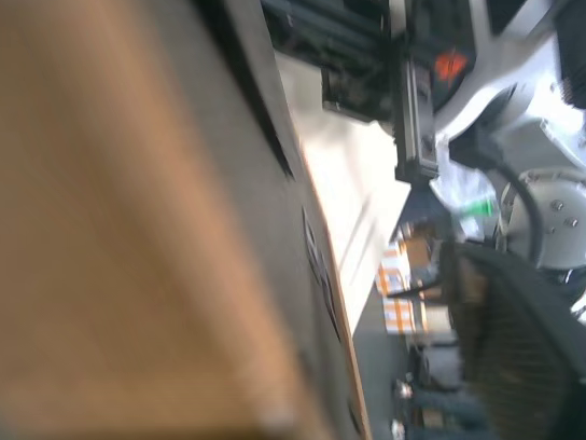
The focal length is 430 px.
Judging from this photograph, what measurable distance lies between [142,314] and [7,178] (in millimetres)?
31

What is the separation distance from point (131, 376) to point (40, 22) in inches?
2.39

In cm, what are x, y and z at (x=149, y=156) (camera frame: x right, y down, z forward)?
(-1.9, -0.8, 5.6)

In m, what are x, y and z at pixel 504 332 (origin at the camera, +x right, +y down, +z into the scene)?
(0.037, 0.019, 0.073)

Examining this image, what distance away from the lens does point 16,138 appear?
0.060 m

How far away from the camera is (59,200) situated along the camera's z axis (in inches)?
2.61

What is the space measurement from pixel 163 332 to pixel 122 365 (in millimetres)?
14

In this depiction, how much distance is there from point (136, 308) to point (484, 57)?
151 millimetres

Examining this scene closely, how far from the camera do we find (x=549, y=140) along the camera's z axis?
0.759 feet

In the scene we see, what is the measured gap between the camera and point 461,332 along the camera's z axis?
86 mm

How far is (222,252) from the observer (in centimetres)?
6.1

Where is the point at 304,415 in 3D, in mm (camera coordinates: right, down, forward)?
(2, 28, 61)

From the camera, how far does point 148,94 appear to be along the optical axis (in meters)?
0.051

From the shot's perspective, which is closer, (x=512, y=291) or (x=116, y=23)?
(x=116, y=23)

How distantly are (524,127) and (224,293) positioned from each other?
9.09 inches

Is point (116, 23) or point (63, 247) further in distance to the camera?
point (63, 247)

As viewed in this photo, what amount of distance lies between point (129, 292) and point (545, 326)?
66mm

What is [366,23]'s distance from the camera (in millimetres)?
146

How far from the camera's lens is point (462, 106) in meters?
0.169

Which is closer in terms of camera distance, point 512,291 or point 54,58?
point 54,58

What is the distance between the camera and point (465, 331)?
0.085m
